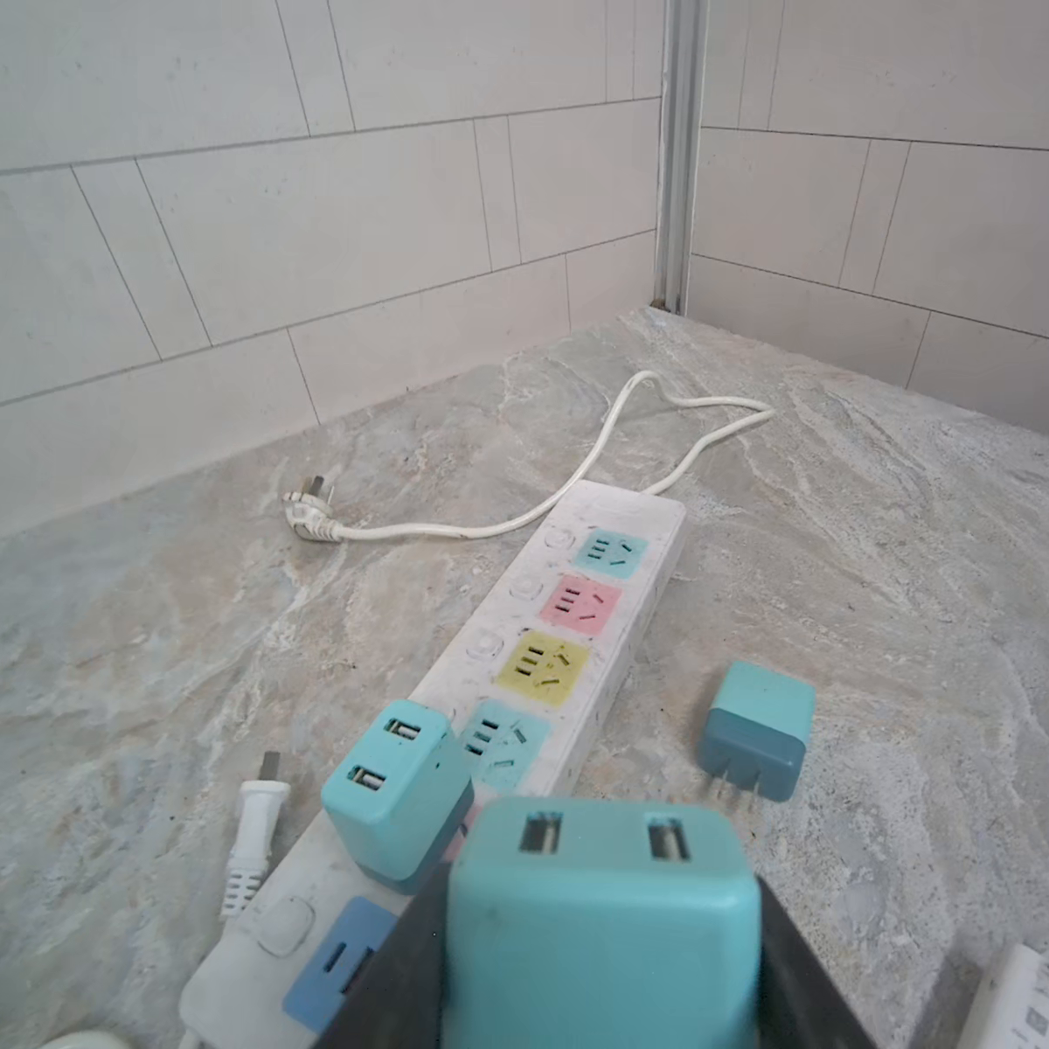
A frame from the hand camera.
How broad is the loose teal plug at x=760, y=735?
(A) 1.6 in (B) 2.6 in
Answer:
(A)
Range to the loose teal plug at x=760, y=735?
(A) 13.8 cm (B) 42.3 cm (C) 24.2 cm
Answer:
(C)
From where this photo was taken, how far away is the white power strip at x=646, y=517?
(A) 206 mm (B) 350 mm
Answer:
(B)
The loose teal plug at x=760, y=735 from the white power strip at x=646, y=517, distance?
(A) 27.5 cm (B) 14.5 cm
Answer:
(B)
